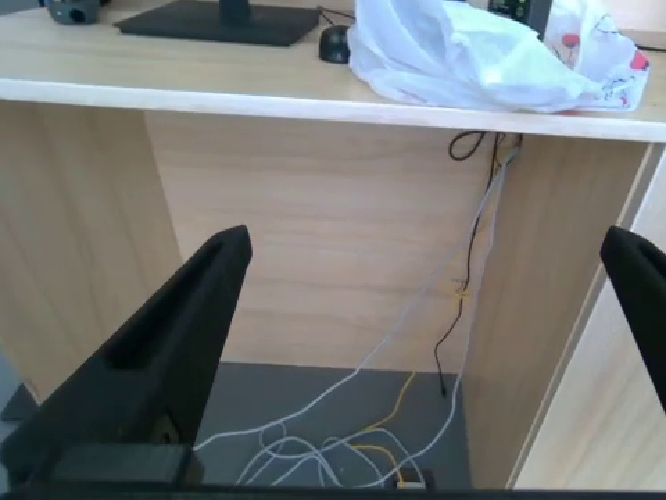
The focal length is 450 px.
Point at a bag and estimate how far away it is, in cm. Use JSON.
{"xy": [432, 34], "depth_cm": 35.5}
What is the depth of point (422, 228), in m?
1.033
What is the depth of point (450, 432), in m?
1.176
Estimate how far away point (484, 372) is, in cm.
102.8
